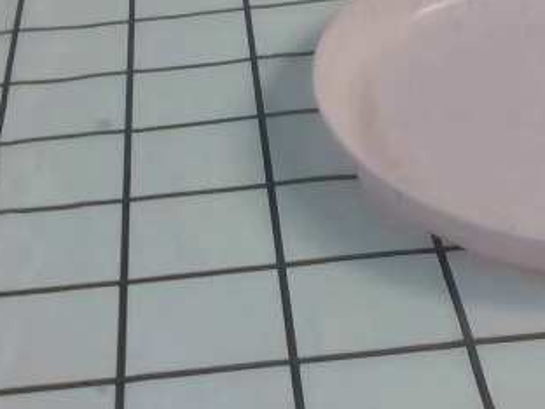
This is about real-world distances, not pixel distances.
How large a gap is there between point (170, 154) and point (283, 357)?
0.099 meters

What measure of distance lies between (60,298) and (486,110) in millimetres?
151

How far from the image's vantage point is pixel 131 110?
1.226 feet

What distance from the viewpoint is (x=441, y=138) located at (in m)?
0.342

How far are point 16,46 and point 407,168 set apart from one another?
0.564 ft

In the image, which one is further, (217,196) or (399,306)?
(217,196)

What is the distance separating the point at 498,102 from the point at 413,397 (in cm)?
12.6

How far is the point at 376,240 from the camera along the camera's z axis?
1.026 ft

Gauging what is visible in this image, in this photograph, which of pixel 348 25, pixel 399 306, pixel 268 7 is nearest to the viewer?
pixel 399 306

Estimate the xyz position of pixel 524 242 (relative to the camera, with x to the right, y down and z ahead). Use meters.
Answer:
(0.066, 0.010, 0.281)

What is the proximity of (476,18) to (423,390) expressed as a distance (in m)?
0.173

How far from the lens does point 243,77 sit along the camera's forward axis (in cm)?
38.3

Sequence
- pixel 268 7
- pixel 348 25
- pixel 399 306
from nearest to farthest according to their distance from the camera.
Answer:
pixel 399 306
pixel 348 25
pixel 268 7

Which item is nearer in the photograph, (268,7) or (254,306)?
(254,306)

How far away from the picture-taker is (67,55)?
40.6cm

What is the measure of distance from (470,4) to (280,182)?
0.116 m

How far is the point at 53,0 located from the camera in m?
0.439

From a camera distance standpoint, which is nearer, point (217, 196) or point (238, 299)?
point (238, 299)

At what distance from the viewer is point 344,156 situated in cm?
34.5

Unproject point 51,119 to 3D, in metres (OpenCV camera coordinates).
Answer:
(-0.078, -0.030, 0.374)

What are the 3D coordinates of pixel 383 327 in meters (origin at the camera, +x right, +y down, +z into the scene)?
(0.030, 0.034, 0.286)

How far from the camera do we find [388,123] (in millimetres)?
350

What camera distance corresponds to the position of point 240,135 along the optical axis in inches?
14.07
